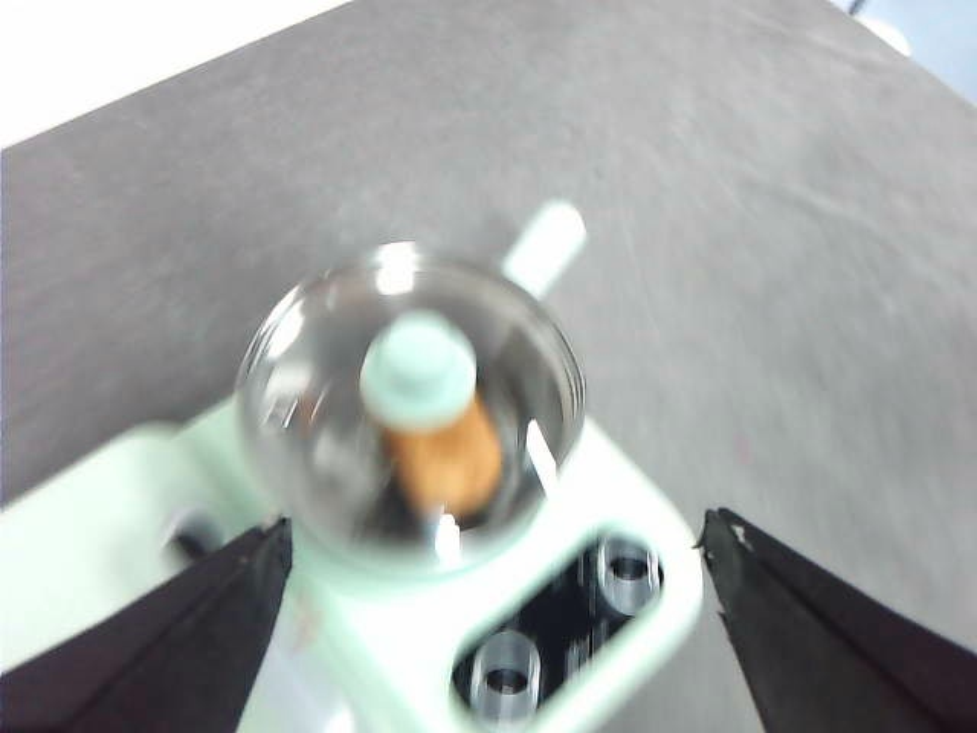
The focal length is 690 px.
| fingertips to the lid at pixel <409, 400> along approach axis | 6.3 inches |
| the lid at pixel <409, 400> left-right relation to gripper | left |
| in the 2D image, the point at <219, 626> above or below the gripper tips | below |
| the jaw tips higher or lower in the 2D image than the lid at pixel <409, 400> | lower |
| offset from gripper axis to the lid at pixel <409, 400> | left: 1.5 inches; down: 1.7 inches |
